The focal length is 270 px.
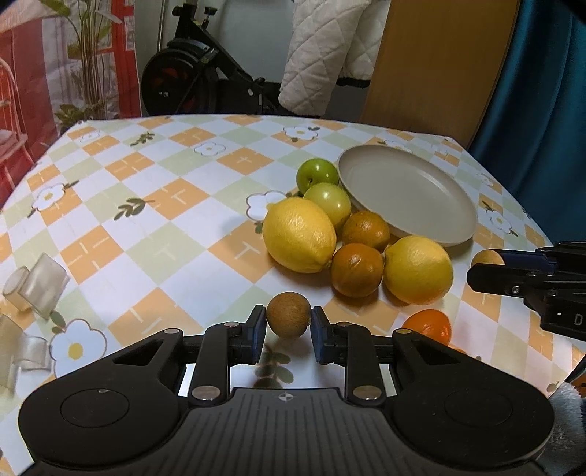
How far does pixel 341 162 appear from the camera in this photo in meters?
0.33

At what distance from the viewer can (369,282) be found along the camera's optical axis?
0.667ft

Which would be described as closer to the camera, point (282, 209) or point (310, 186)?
point (282, 209)

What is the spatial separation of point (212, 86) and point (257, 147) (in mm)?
897

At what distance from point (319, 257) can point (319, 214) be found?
36 millimetres

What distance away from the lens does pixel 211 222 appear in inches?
10.26

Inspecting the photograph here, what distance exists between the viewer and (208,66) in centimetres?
94.1

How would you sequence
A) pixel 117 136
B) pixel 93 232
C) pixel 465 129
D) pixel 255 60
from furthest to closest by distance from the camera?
pixel 255 60
pixel 465 129
pixel 117 136
pixel 93 232

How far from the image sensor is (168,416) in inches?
1.95

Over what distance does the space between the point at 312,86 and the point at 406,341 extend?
82.8 centimetres

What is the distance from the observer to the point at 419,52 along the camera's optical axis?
0.48 m

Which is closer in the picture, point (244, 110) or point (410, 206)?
point (410, 206)

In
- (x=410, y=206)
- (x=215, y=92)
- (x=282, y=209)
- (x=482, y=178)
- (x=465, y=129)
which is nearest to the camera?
(x=282, y=209)

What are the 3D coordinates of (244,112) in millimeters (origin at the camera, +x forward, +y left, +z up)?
(1073, 183, 586)

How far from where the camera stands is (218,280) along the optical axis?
0.22 m

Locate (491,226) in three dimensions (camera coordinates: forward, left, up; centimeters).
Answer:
(33.1, -31.0, 3.2)

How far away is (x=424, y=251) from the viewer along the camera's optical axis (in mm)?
200

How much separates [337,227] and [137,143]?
0.33 metres

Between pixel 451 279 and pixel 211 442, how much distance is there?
21.6 cm

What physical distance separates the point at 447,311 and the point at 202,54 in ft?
3.97

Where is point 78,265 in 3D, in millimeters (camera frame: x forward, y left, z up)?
(202, 196, -16)

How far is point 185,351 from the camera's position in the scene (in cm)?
9.2
